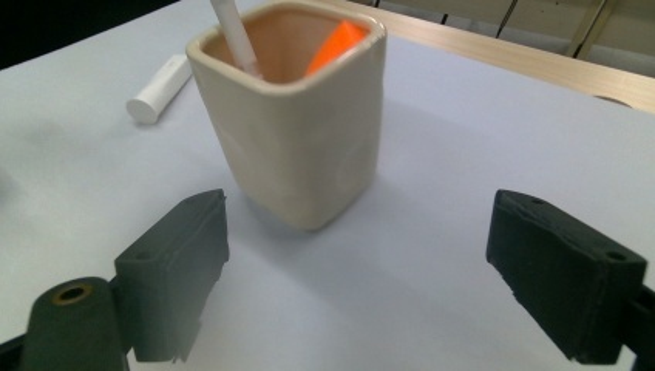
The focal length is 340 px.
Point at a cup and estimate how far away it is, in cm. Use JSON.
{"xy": [297, 121], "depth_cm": 14.1}
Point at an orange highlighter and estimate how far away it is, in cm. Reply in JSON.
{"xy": [348, 34], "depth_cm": 16.2}
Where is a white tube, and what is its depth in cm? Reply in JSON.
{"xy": [145, 105], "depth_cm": 28.3}
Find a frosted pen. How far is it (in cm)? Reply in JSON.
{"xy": [241, 42], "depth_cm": 17.3}
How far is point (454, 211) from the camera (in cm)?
21.9
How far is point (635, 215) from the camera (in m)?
0.21
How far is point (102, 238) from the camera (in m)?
0.22
